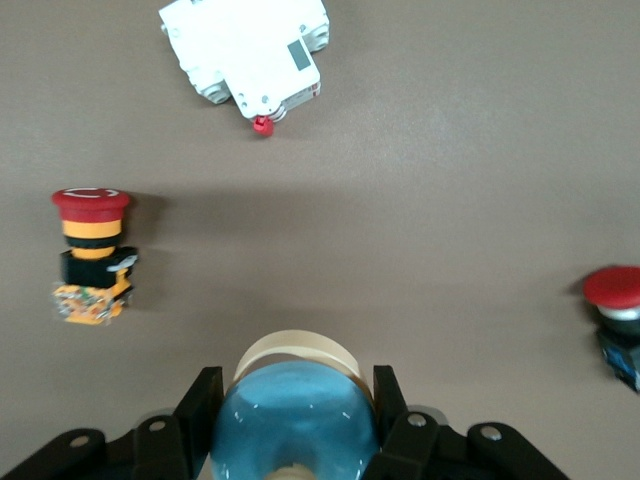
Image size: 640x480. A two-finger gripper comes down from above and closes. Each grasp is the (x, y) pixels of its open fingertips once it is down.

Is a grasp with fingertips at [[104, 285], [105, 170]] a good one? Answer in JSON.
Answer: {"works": false, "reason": "finger_hits_object"}

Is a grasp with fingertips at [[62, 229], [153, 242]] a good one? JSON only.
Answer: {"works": true}

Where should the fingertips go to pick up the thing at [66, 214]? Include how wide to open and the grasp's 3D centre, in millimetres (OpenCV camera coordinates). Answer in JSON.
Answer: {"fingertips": [[62, 245], [152, 259]], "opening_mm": 57, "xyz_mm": [-134, 7, 240]}

